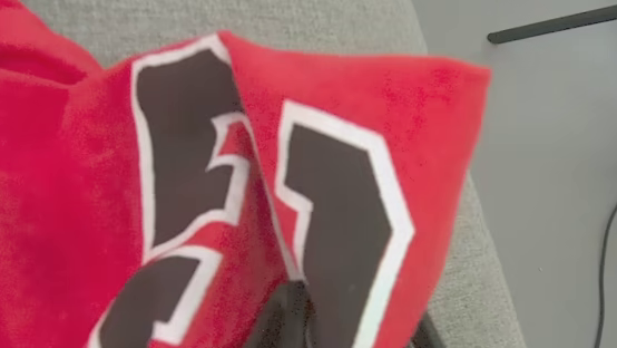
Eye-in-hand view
Taking depth into account, the surface at (56, 296) and the surface at (47, 148) are 3.6cm apart.
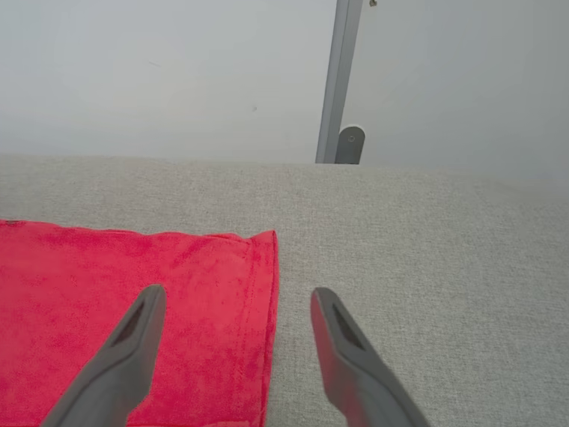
Taking depth into account, the surface at (509, 182) and the surface at (49, 245) are 44.0cm apart.
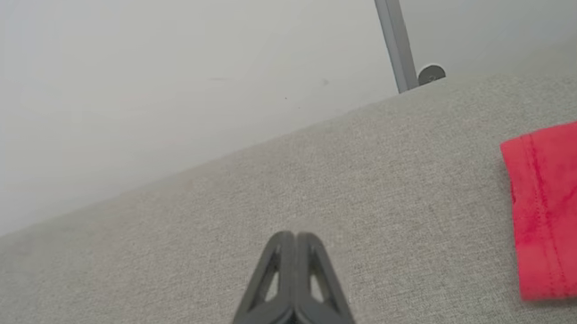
Taking depth into account, the surface at (565, 45) and the surface at (449, 148) are 19.4cm apart.
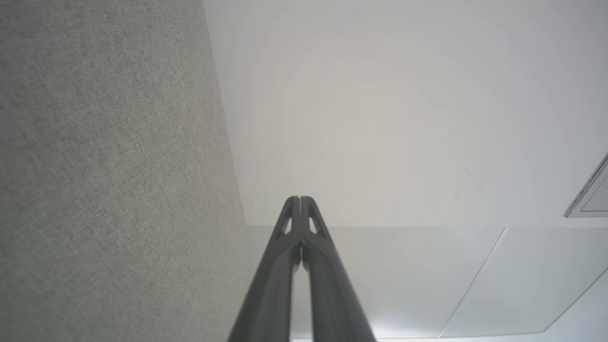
Taking depth into account, the surface at (152, 41) and the surface at (529, 14) are 61.0cm apart.
